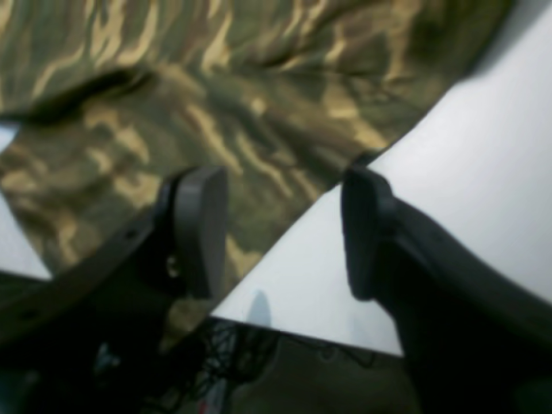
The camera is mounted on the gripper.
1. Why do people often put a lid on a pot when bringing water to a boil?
A lid traps heat and steam, so the water boils sooner.
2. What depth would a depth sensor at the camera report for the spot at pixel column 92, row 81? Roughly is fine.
22 cm.
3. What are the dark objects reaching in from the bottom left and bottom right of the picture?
They are the two black fingers of your gripper.
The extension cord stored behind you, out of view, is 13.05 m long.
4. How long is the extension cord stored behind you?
The extension cord is 13.05 m long.
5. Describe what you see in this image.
Two black gripper fingers are open near a piece of camouflage-patterned cloth spread on a white surface, with a dark, cluttered area below the surface's edge.
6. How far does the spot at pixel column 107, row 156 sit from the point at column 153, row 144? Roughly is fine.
3 cm.
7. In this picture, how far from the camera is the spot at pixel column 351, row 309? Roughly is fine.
18 cm.
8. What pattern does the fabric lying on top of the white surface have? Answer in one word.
Camouflage
